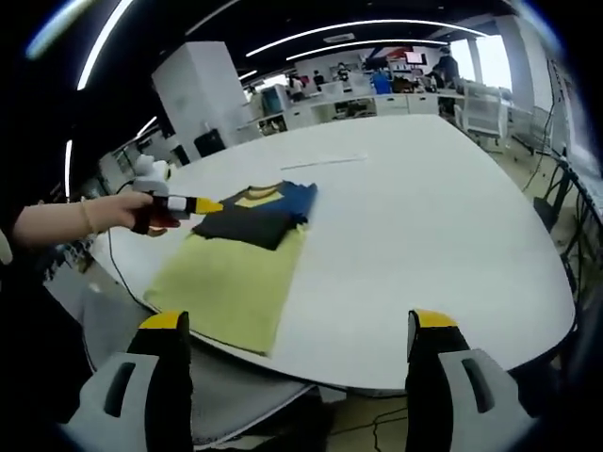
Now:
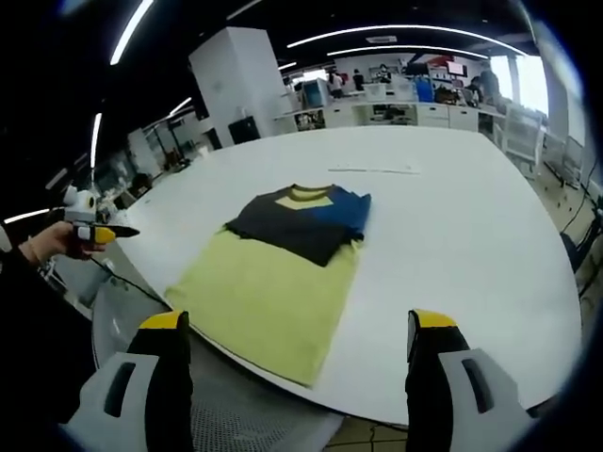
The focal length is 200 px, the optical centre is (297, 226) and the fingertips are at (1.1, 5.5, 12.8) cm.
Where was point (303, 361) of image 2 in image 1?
[259, 332]
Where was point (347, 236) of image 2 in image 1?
[293, 222]
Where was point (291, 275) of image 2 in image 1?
[247, 261]
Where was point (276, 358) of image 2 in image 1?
[236, 333]
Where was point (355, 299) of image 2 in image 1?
[302, 273]
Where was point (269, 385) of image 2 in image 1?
[229, 357]
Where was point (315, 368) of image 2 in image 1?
[269, 338]
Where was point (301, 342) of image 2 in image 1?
[257, 316]
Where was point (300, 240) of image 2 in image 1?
[253, 232]
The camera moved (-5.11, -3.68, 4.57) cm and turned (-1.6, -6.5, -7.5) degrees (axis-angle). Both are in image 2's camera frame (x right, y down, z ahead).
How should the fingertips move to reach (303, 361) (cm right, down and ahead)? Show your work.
In image 1: (259, 332)
Lens distortion: too large to triangulate
Depth by eye ≈ 21.3 cm
Right of the camera ≈ 0.8 cm
Down from the camera ≈ 17.1 cm
From the fingertips = (right, down, depth) - fingertips = (0.8, 17.1, 21.3) - (1.1, 5.5, 12.8) = (-0.3, 11.6, 8.5) cm
Between the fingers? no
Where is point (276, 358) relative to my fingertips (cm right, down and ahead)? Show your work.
In image 1: (236, 333)
Lens distortion: too large to triangulate
Depth by eye ≈ 22.4 cm
Right of the camera ≈ -2.8 cm
Down from the camera ≈ 17.6 cm
From the fingertips = (right, down, depth) - fingertips = (-2.8, 17.6, 22.4) - (1.1, 5.5, 12.8) = (-3.9, 12.1, 9.6) cm
Between the fingers? no
